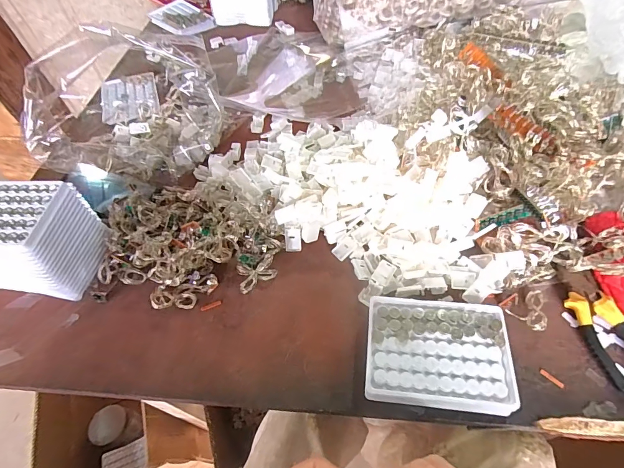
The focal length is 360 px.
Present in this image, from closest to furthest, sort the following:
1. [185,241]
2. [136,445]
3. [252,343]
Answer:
[252,343] < [185,241] < [136,445]

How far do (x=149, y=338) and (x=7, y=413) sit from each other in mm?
1042

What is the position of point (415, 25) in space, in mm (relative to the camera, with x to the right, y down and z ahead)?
(175, -353, 603)

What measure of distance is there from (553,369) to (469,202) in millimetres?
189

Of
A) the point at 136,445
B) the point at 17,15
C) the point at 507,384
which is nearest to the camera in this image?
the point at 507,384

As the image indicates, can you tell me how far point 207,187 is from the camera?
48.2cm

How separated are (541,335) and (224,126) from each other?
508 mm

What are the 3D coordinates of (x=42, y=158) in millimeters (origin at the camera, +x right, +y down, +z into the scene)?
(-344, -97, 470)

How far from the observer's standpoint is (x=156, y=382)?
36.2cm

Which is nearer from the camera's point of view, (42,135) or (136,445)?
(42,135)

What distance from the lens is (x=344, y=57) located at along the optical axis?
0.65m

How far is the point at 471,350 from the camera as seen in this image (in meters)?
0.33

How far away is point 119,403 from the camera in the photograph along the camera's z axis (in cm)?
92.6

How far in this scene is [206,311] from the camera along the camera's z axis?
0.40m

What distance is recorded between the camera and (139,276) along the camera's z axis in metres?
0.44

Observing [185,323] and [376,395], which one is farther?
[185,323]

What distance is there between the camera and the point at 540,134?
0.38 m

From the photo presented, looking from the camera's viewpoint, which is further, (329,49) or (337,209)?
(329,49)

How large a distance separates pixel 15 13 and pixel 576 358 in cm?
138.9

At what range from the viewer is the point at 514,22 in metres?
0.52

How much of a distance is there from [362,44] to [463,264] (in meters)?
0.44

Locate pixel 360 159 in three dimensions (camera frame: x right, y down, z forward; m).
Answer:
(0.063, -0.095, 0.455)

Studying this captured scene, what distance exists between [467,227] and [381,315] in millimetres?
152
